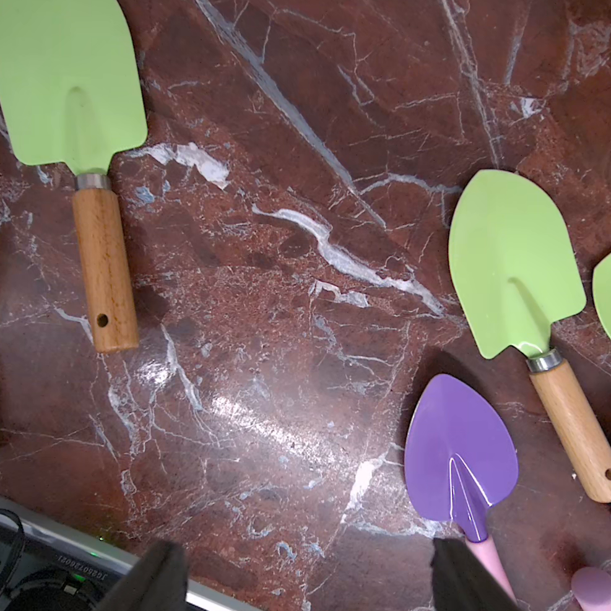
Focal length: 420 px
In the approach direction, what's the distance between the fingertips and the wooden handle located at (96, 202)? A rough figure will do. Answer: Roughly 16 cm
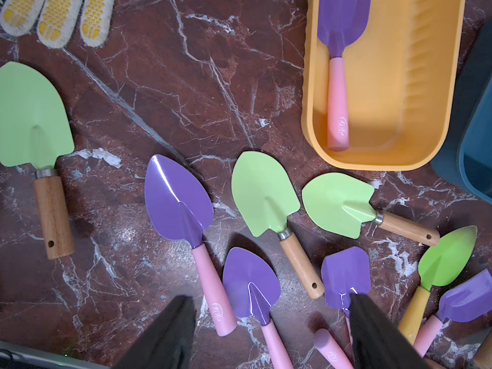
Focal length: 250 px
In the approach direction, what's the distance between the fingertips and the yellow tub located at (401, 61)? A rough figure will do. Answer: Roughly 28 cm
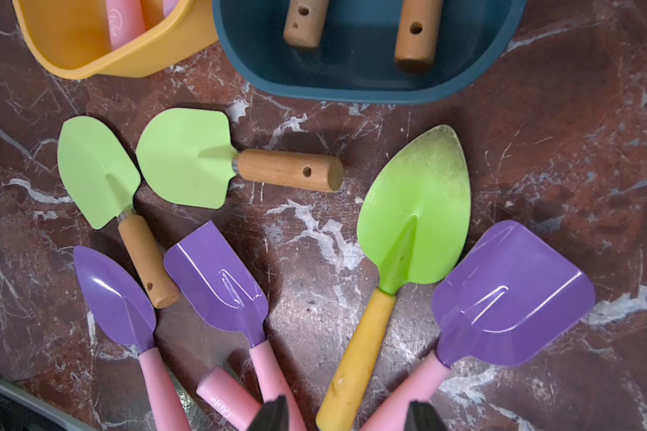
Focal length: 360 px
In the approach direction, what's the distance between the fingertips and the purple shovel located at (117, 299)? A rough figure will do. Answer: Roughly 21 cm
